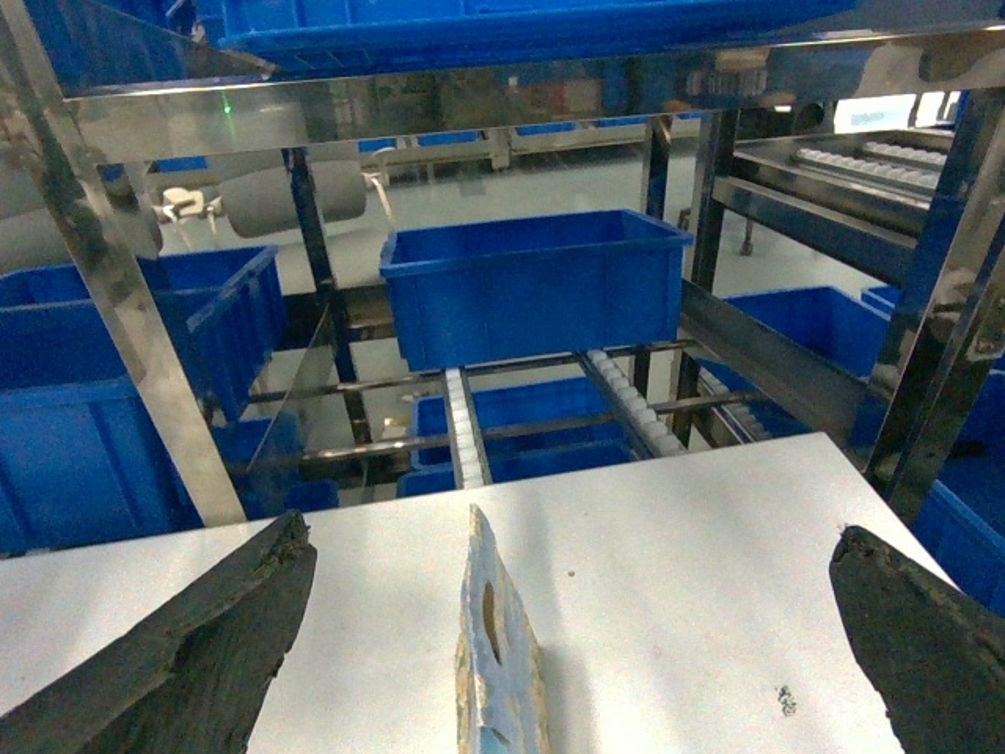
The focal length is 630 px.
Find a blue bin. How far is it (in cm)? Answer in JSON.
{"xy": [594, 294], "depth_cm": 97.0}
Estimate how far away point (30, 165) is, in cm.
36.9
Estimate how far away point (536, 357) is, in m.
1.094
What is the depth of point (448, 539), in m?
0.529
